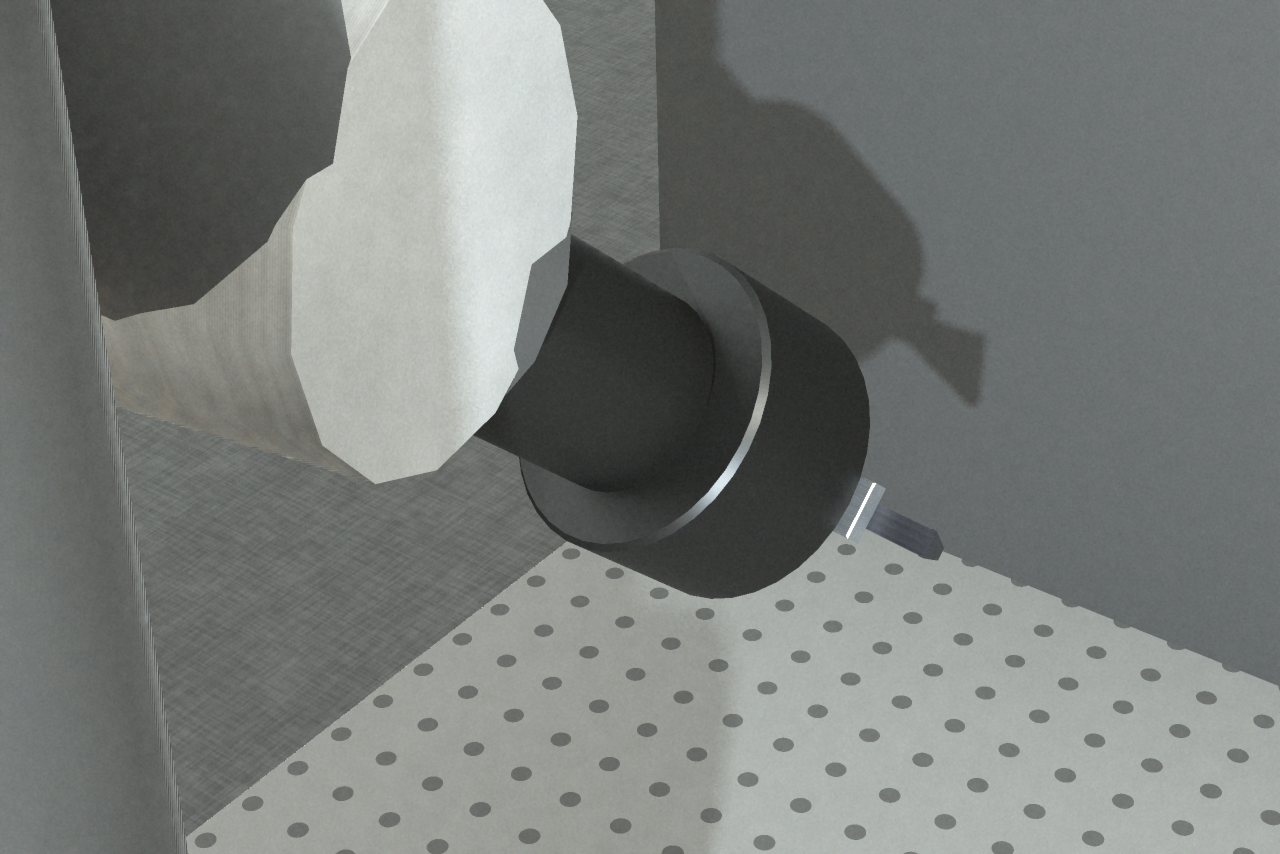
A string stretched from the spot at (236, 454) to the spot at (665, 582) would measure 65.1 inches.
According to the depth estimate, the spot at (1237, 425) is 28.4 inches from the camera.
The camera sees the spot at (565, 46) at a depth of 118.7 inches.
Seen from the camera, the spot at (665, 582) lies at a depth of 22.8 inches.
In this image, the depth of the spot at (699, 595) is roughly 23.0 inches.
